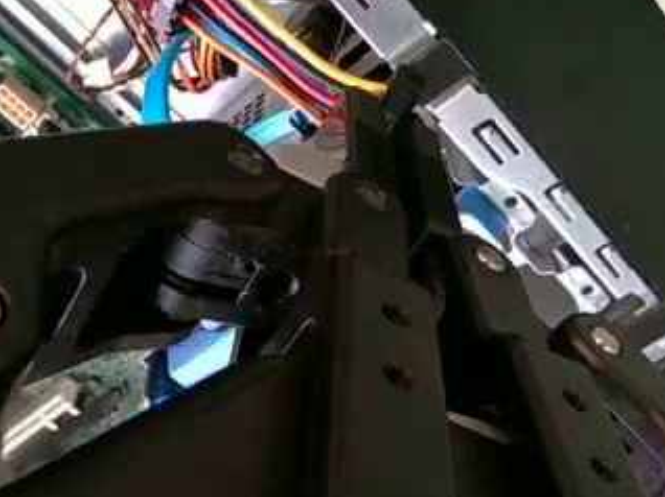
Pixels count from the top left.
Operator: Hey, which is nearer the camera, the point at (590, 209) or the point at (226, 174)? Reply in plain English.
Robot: The point at (226, 174), I think.
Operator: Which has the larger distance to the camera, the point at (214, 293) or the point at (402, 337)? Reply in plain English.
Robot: Farther: the point at (214, 293)
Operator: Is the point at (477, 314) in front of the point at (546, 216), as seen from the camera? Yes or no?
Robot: Yes
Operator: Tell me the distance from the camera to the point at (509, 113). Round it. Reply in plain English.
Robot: Estimated at 17 cm.
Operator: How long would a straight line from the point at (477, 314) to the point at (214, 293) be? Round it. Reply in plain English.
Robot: Looks like 4 cm.
